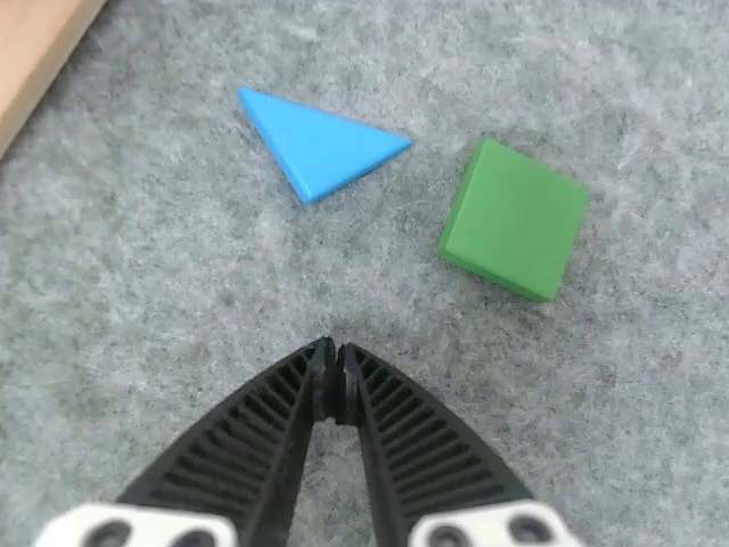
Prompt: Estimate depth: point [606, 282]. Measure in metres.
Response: approximately 0.157 m

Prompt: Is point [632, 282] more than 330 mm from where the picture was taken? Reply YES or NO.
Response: NO

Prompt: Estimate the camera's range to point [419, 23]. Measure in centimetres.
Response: approximately 15.5 cm

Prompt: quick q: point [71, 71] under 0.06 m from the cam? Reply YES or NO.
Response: NO

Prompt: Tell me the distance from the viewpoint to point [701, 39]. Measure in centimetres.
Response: approximately 17.5 cm

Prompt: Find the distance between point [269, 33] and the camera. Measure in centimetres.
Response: approximately 14.5 cm

